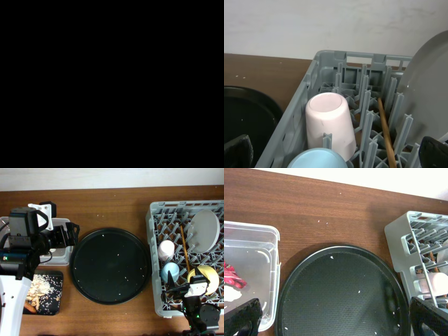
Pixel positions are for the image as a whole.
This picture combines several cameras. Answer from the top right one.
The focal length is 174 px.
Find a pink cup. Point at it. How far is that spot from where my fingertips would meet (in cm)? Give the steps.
Where the fingertips would meet: pixel (332, 144), depth ≈ 9.5 cm
Pink cup: pixel (329, 119), depth ≈ 21.4 cm
Forward = object depth - fingertip depth = 21.4 - 9.5 = 11.9 cm
Right of the fingertips ≈ -0.4 cm
Down from the fingertips ≈ 1.2 cm
Distance = sqrt(forward^2 + right^2 + down^2) = sqrt(11.9^2 + (-0.4)^2 + 1.2^2) = 12.0 cm
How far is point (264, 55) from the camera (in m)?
0.655
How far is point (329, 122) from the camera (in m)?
0.215
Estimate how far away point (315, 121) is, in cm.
21.7
